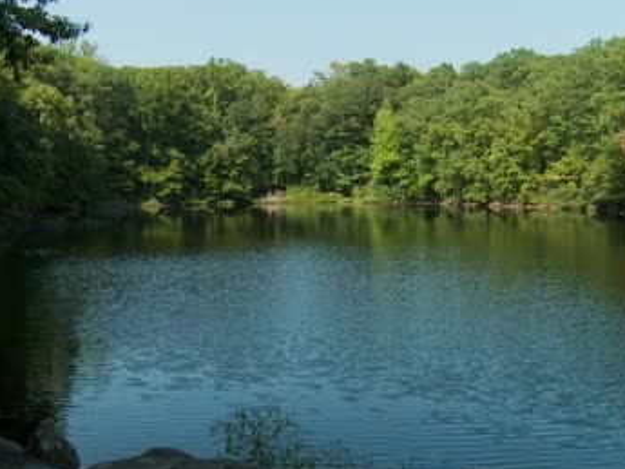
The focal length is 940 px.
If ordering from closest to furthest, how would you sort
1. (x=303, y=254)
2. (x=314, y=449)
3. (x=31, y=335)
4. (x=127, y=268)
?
(x=314, y=449), (x=31, y=335), (x=127, y=268), (x=303, y=254)

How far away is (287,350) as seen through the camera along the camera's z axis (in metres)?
22.3

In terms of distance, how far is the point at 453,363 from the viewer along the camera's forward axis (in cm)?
2051

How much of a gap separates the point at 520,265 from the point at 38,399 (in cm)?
2521

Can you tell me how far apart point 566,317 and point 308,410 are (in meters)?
11.4

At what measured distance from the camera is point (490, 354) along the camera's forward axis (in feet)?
70.0

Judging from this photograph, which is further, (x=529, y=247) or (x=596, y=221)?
(x=596, y=221)

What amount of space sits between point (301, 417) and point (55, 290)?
17.3 metres

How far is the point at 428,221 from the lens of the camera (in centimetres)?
7092

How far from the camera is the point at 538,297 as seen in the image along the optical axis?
29549 mm

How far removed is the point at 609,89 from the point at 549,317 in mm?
51214

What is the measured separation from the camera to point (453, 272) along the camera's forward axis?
3701 centimetres

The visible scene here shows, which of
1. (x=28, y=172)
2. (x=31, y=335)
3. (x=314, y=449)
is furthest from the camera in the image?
(x=31, y=335)

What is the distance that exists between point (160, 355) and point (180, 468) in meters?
11.9

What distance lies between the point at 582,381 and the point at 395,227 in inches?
1833

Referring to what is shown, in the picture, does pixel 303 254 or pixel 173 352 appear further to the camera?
pixel 303 254

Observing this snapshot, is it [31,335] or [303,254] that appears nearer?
[31,335]

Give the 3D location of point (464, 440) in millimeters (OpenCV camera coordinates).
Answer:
(2435, 3308, 14910)

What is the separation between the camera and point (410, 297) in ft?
100.0

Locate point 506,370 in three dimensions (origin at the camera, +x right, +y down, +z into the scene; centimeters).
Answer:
(409, 287, 1963)

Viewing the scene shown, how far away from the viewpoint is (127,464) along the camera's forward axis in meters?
9.88

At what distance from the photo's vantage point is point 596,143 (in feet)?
238

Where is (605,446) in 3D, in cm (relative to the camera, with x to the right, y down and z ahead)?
(456, 330, 1433)
